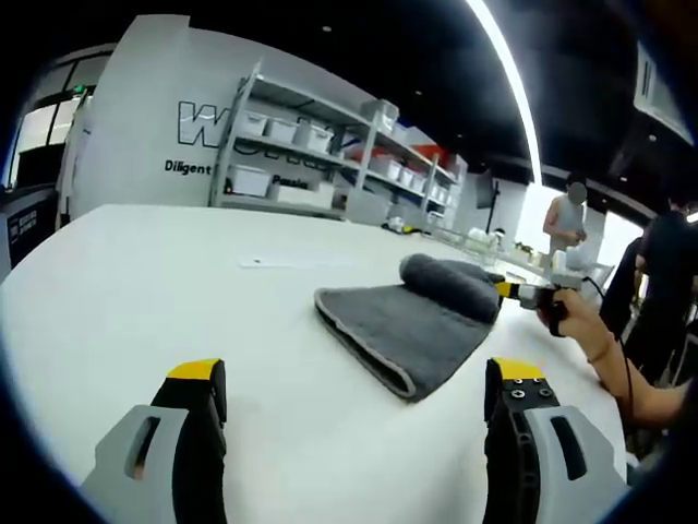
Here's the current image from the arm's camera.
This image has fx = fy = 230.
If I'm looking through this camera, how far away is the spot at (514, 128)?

Approximately 263.6 cm.

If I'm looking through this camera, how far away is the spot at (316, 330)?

Approximately 22.2 cm.

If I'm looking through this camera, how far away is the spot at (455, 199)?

Approximately 489.8 cm.

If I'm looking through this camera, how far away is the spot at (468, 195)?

Approximately 522.5 cm.

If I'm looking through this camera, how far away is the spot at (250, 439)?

Approximately 9.0 cm.

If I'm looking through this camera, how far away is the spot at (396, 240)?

Approximately 100.4 cm.

